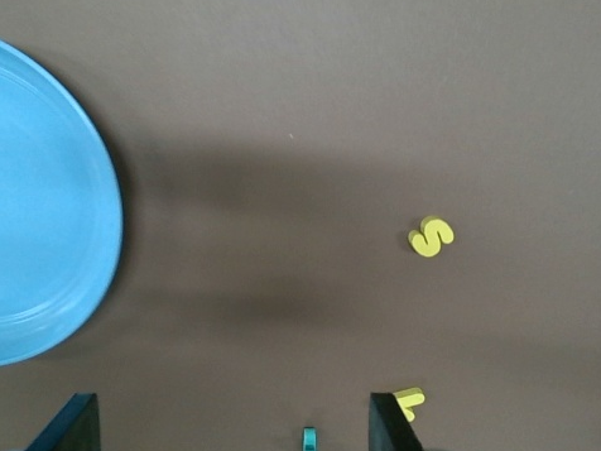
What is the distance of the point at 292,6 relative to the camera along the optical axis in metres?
0.264

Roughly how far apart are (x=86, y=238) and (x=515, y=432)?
12.67 inches

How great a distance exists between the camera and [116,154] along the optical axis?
277 mm

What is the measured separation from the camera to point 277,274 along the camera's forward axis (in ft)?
1.009

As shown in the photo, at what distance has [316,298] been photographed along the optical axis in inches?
12.38

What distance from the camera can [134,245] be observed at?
0.962 feet

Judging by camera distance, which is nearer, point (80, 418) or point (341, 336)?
point (80, 418)

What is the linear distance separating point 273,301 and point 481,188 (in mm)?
145

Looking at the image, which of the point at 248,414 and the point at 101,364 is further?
the point at 248,414

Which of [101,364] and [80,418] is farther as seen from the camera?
[101,364]

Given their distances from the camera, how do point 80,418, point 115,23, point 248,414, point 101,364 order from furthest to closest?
point 248,414, point 101,364, point 115,23, point 80,418

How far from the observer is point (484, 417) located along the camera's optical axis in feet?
1.157

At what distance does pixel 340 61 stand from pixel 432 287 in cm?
15.2

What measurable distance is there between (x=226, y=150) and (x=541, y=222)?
0.198 meters

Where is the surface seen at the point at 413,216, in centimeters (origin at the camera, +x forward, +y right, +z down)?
(30.4, 6.8, -0.5)

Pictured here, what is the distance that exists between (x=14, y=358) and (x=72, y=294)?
0.172 ft

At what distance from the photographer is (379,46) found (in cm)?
27.4

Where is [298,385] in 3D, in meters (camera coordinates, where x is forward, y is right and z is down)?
(0.332, -0.002, 0.108)

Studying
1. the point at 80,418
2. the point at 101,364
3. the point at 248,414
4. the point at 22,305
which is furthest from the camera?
the point at 248,414

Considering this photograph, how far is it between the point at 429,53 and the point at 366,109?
0.046 meters

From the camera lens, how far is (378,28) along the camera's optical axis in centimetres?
27.1

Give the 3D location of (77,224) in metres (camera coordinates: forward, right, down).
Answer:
(0.277, -0.130, -0.001)

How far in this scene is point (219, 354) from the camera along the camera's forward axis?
32.0 cm
